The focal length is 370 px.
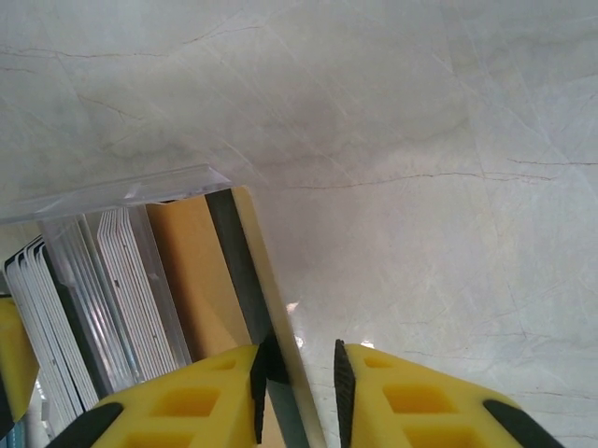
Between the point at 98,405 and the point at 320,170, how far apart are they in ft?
0.39

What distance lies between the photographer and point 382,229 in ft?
0.54

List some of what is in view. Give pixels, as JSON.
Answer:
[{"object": "tan-gold card", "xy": [192, 271]}]

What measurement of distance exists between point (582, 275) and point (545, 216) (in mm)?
37

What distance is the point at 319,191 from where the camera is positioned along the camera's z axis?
0.529ft

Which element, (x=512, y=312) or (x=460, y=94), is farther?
(x=512, y=312)

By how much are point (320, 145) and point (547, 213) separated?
4.16 inches

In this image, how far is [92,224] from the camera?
4.23 inches

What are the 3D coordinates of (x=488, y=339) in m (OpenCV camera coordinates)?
(0.096, 0.056, 0.180)

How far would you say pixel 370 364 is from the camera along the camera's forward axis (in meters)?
0.08

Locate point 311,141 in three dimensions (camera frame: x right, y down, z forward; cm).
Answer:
(0.7, -3.6, 15.6)

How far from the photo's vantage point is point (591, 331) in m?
0.18

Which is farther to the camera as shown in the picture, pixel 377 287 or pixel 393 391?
pixel 377 287

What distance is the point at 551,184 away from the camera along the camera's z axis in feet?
0.52

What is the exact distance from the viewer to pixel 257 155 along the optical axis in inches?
6.20

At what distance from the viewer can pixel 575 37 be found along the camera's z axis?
0.472 feet

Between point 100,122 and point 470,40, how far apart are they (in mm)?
155

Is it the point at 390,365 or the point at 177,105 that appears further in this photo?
the point at 177,105
